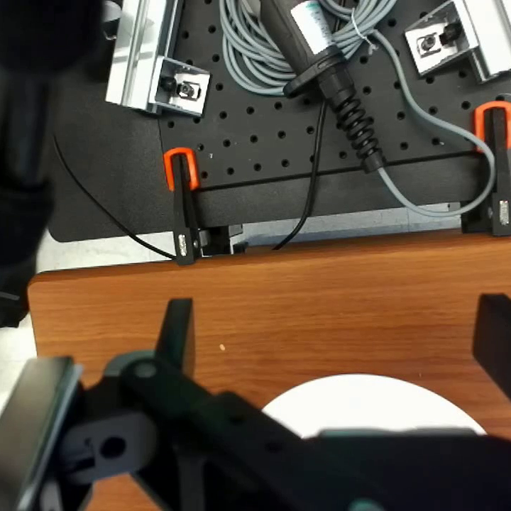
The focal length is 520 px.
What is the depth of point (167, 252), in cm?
53.7
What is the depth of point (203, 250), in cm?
51.7
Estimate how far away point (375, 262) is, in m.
0.442
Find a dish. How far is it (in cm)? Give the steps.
Position in the image: (372, 404)
Edge pixels: (265, 406), (453, 403)
Span in pixels = √((453 - 265)² + (406 - 403)²) = 188 px
Real span ≈ 13.5 cm
Distance from the camera = focal length × real span / span in pixels = 520 × 13.5 / 188 = 37.3 cm
